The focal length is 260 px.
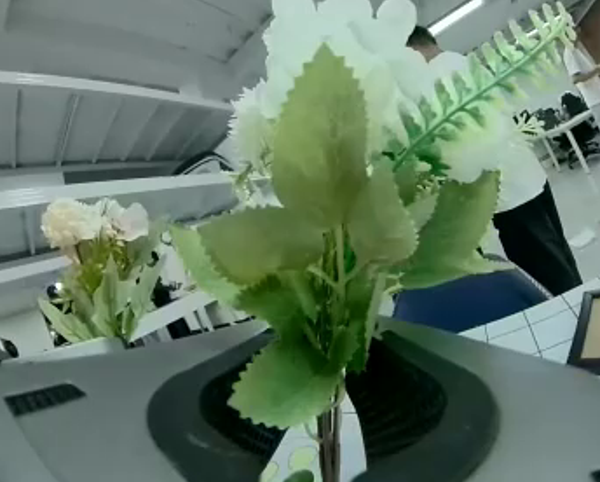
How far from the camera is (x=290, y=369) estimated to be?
0.087 m

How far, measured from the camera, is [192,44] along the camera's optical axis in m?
1.779

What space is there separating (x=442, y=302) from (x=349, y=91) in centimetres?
64.2

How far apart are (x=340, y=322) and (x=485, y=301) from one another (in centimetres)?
59.1

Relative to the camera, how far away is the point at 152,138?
1271 mm

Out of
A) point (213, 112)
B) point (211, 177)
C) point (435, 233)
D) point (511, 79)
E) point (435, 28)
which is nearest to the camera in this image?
point (511, 79)

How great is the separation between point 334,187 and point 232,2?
237.0 centimetres

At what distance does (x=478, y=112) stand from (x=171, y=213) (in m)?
1.403

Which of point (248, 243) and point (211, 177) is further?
point (211, 177)

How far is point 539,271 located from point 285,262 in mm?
1227

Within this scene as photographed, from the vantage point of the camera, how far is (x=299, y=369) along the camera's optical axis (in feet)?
0.291

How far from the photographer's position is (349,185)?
0.072 m

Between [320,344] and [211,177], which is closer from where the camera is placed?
[320,344]

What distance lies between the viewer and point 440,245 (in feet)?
0.292

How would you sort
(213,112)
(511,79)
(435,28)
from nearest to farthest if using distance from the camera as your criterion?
(511,79) → (213,112) → (435,28)

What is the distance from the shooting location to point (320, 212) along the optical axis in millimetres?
77

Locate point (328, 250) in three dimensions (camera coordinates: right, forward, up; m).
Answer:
(0.009, 0.081, -0.003)

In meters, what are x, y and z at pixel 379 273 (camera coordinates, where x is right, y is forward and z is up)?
(0.024, 0.078, -0.010)

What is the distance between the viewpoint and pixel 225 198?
1.403m

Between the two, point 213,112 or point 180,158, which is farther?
point 180,158

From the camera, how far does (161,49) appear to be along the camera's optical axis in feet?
5.525

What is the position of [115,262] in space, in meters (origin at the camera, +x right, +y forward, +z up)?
(-0.161, 0.213, -0.025)

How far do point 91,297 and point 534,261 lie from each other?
4.170 feet
